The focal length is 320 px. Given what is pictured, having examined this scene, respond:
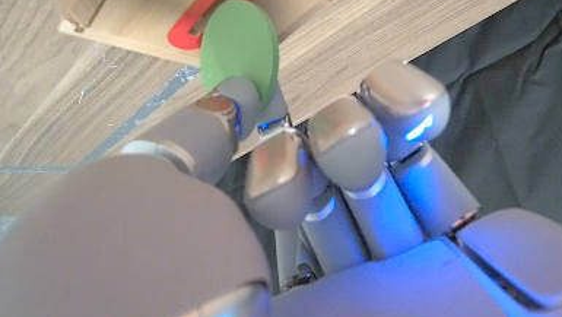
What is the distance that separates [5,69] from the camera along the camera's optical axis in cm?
26.7

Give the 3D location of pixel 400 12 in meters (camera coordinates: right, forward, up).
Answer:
(0.130, 0.343, 0.142)

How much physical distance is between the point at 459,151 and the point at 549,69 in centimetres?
14.2

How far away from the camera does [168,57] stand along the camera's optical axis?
0.168 metres

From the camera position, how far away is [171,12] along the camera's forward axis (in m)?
0.144

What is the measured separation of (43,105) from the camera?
0.313 m

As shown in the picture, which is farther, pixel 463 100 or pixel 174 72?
pixel 463 100

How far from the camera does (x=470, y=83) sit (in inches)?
16.82

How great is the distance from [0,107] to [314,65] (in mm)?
284

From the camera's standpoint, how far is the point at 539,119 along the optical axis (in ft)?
1.226

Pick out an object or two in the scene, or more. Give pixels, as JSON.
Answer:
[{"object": "green coin", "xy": [238, 46]}]

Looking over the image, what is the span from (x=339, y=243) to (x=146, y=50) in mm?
118

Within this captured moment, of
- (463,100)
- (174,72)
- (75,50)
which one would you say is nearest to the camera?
(75,50)

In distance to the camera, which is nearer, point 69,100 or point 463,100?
point 69,100

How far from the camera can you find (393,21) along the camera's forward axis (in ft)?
1.163

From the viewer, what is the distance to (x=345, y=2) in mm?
306

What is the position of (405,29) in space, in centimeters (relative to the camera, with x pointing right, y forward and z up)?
(14.9, 37.8, 13.9)

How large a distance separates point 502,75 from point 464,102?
0.056 m
